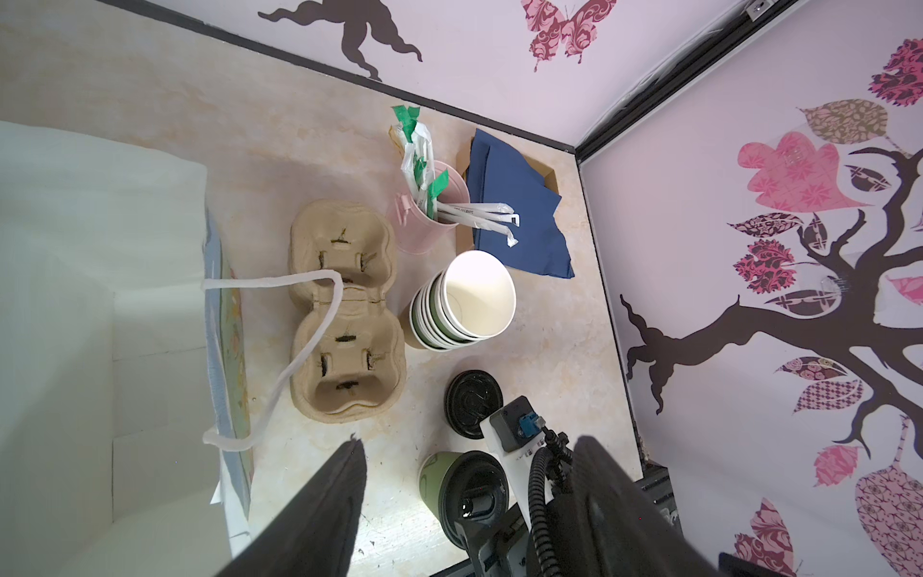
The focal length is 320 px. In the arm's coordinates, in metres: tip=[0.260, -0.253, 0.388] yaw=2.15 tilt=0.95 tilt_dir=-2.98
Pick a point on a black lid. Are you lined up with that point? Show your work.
Black lid: at (472, 393)
Going straight down, the gripper lands at: (315, 422)
Error right in the image ≈ 0.219 m
Error up in the image ≈ 0.036 m
Image right, in the arm's axes = (cos(yaw), sin(yaw)) = (cos(2.15), sin(2.15)) = (-0.547, 0.837)
Image up, in the arm's axes = (-sin(yaw), cos(yaw)) = (-0.837, -0.547)
Move = error right · image right + error up · image up = 0.219 · (-0.547, 0.837) + 0.036 · (-0.837, -0.547) = (-0.150, 0.164) m
Goal = tip + move = (0.260, -0.253) + (-0.150, 0.164) = (0.110, -0.089) m
Distance to move = √((-0.150)² + 0.164²) = 0.222 m
Lined up (within 0.02 m)? 0.222 ≥ 0.02, so no
